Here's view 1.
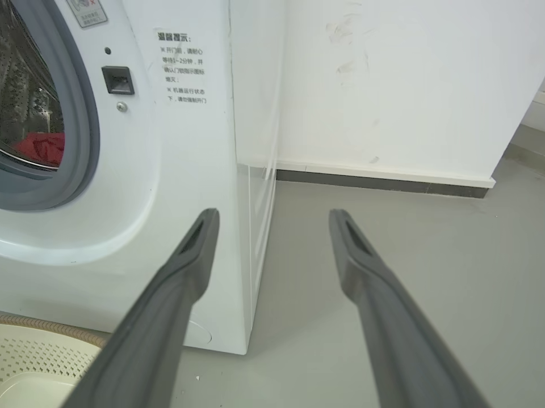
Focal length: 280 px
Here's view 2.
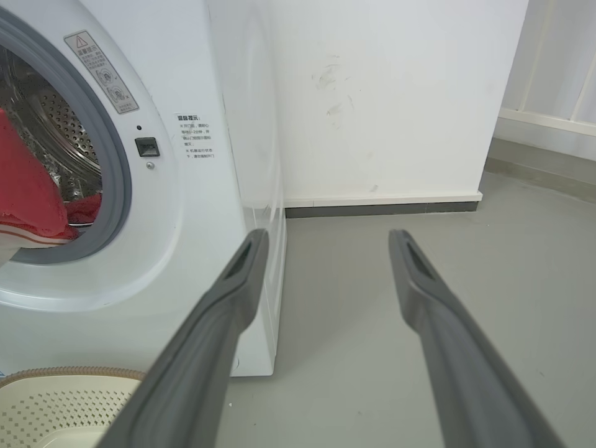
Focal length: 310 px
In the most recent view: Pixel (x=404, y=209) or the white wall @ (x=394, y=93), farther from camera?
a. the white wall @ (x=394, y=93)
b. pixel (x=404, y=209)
b

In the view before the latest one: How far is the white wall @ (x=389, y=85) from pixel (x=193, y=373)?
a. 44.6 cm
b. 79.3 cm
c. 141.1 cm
b

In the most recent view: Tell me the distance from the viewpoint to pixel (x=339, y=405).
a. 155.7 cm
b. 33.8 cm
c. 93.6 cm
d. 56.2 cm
d

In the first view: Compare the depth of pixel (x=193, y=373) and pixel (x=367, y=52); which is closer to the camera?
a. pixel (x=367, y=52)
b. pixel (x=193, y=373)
b

